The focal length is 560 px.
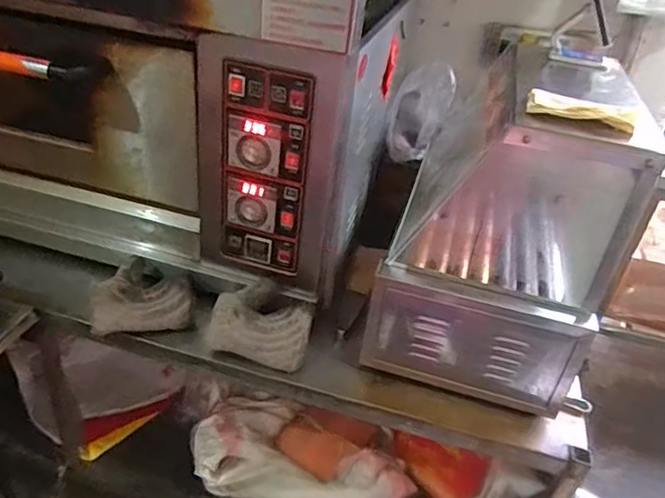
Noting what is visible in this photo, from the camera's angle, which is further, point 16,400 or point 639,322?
point 639,322

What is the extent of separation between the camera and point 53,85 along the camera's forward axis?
1180mm

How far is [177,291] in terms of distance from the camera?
3.368 ft

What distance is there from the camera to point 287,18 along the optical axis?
788 mm

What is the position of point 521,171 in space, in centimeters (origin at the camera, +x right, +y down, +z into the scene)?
(43.3, -17.9, 130.7)

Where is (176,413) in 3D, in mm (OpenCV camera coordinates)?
(-423, 446, 1504)

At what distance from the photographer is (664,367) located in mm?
1994

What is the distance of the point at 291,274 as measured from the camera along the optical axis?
3.448ft

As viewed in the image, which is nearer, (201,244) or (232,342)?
(232,342)

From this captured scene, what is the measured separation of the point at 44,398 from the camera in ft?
4.514

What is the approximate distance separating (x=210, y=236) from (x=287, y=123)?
307mm

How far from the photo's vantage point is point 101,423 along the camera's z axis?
1441mm

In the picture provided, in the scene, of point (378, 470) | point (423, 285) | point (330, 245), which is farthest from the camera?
point (378, 470)

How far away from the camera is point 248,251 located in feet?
3.397

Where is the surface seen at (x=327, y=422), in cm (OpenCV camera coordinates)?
(-1.3, 42.8, 137.9)

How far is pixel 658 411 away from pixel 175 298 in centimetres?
177.9

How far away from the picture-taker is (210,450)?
4.189 ft

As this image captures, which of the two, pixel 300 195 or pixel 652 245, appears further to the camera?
pixel 652 245

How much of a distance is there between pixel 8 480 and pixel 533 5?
71.11 inches

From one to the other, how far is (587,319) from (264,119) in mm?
589

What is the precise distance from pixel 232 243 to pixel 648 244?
1.988m

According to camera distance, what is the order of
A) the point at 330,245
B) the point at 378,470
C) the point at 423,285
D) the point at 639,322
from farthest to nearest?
the point at 639,322, the point at 378,470, the point at 330,245, the point at 423,285

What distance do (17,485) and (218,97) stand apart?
1.060m
